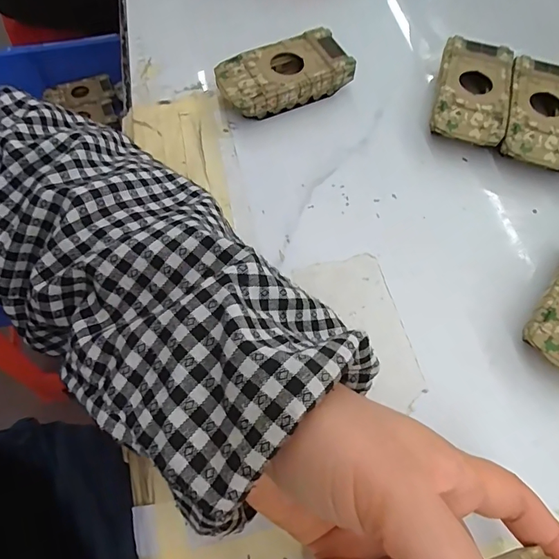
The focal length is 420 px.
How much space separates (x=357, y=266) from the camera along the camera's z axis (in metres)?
0.263

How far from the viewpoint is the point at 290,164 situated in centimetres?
29.1

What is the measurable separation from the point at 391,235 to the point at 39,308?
0.675 feet

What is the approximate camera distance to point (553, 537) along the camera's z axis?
165 millimetres

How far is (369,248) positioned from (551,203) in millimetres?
134

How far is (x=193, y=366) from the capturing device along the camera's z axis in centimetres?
14.2

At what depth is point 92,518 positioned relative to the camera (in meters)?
0.331

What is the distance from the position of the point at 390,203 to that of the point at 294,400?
0.194m

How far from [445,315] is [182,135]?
0.216 metres

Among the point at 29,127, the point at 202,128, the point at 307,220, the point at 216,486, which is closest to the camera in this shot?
the point at 216,486

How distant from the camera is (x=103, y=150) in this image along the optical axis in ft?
0.774

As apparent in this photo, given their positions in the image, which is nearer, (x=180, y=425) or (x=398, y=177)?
(x=180, y=425)

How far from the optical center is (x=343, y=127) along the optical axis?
311 mm

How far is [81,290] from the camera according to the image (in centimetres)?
18.5

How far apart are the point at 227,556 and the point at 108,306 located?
127 mm

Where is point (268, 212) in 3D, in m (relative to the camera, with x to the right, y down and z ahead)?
(-0.007, -0.045, 0.276)

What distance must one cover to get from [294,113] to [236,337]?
0.233 meters

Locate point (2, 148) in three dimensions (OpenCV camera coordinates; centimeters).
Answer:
(-13.9, -6.6, 21.0)

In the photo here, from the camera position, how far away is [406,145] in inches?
12.14

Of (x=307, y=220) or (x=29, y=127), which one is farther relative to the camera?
(x=307, y=220)

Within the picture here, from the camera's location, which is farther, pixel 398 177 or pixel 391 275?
pixel 398 177

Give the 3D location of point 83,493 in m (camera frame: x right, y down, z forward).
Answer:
(-0.159, 0.173, 0.337)

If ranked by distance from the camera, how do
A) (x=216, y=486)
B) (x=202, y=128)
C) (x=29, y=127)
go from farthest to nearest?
1. (x=202, y=128)
2. (x=29, y=127)
3. (x=216, y=486)
